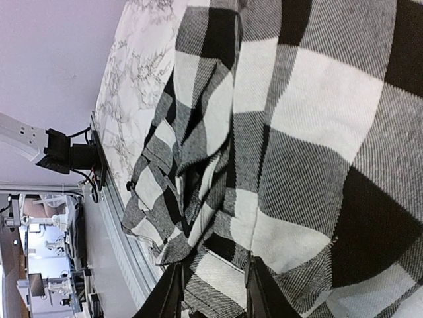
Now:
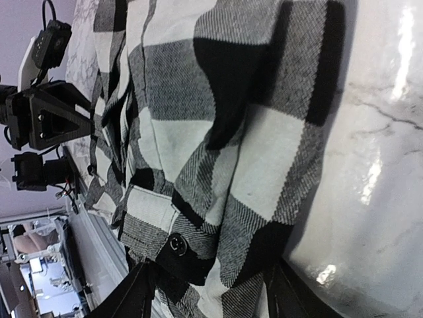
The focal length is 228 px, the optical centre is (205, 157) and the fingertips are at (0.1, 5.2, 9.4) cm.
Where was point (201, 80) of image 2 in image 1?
[332, 197]
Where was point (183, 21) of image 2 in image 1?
[337, 127]
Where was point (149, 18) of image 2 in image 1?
[278, 84]
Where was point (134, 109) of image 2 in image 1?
[228, 176]
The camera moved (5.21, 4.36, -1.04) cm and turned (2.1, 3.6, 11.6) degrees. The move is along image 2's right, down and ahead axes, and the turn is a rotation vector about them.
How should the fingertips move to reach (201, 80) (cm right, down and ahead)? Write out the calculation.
In image 1: (332, 197)
Lens distortion: too large to triangulate
Depth: about 9.6 cm
Right of the camera = (x - centre x) * depth / focal length = (201 - 205) * 9.6 / 228 = -0.2 cm
Down from the camera = (y - centre y) * depth / focal length = (80 - 157) * 9.6 / 228 = -3.2 cm
Offset = (right, down, depth) - fingertips = (-0.2, -3.2, 9.6) - (0.1, 5.2, 9.4) = (-0.3, -8.4, 0.2) cm
Between the fingers? no
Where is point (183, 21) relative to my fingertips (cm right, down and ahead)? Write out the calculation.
In image 1: (337, 127)
Lens distortion: too large to triangulate
Depth: about 9.2 cm
Right of the camera: about -1.0 cm
Down from the camera: about -6.2 cm
Offset = (right, down, depth) - fingertips = (-1.0, -6.2, 9.2) - (0.1, 5.2, 9.4) = (-1.1, -11.4, -0.2) cm
Between the fingers? no
